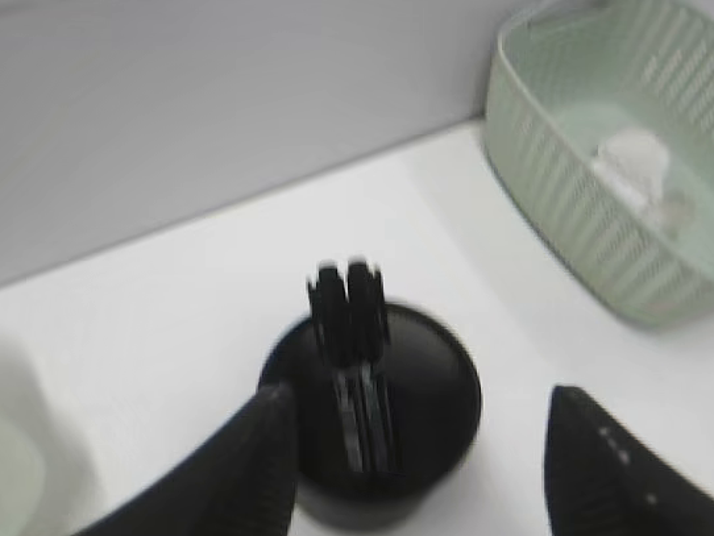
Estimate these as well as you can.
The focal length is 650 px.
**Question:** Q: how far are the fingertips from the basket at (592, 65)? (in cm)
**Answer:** approx. 38.8 centimeters

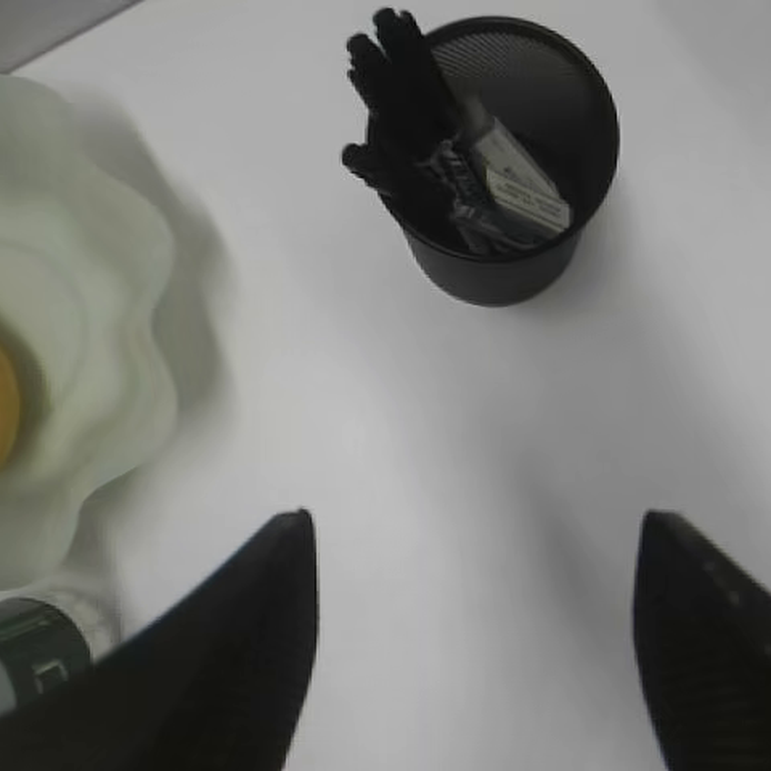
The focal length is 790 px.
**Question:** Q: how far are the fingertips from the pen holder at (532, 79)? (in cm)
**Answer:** approx. 19.3 centimeters

